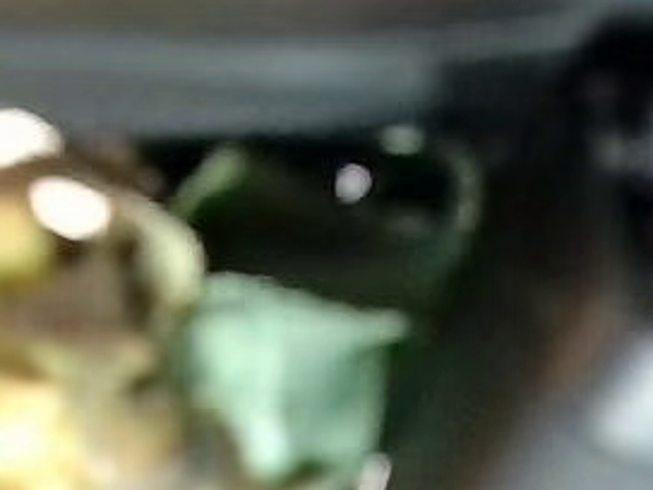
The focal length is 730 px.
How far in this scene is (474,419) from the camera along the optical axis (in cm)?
6.1

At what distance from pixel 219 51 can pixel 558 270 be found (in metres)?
0.03

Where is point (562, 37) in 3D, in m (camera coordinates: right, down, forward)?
(0.018, -0.015, 0.058)

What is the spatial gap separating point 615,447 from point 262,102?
37mm

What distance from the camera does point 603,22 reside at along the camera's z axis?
0.06 m

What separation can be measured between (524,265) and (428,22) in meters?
0.02

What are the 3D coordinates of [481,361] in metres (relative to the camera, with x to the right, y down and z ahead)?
(0.013, 0.010, 0.061)

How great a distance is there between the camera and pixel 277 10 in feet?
0.17

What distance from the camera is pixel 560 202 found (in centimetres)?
5.6

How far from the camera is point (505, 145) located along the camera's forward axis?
0.07 m

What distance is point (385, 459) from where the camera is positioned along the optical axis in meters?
0.09

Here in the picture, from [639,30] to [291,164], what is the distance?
0.193 feet

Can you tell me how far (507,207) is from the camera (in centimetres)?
6.5

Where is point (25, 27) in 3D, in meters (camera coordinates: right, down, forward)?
(-0.020, -0.014, 0.054)

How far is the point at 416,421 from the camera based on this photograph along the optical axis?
74mm

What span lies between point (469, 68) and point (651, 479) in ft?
0.11

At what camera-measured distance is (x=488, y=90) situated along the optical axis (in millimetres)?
63
